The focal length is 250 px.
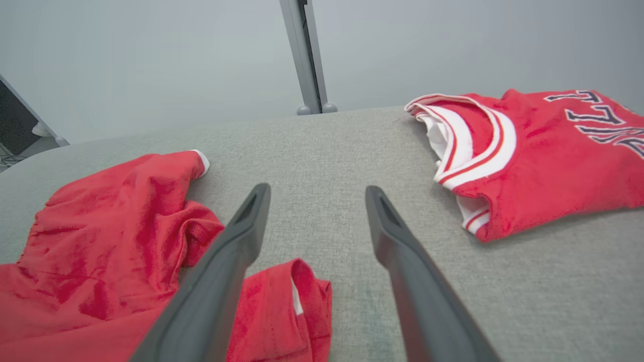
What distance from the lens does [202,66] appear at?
62.6 cm

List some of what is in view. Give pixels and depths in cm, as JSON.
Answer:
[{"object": "red shorts", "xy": [101, 242], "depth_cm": 17.8}]

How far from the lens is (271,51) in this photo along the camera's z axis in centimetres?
57.9

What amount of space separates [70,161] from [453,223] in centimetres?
56.1

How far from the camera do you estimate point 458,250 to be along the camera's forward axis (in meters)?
0.164

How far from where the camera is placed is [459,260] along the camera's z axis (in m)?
0.159

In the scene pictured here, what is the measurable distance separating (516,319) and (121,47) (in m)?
0.900

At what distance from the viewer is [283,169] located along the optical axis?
261 mm

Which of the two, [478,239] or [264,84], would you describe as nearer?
[478,239]

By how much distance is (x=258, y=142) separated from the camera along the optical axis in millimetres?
321

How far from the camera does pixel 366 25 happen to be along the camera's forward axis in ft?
1.695

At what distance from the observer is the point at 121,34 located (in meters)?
0.598

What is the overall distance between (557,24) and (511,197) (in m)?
0.550

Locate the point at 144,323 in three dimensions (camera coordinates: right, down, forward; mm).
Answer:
(-97, 80, 131)

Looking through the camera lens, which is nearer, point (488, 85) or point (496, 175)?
point (496, 175)

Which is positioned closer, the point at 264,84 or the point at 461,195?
the point at 461,195

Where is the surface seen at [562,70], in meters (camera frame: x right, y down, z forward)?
(0.523, -0.232, 0.508)

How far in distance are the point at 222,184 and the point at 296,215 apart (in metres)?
0.099
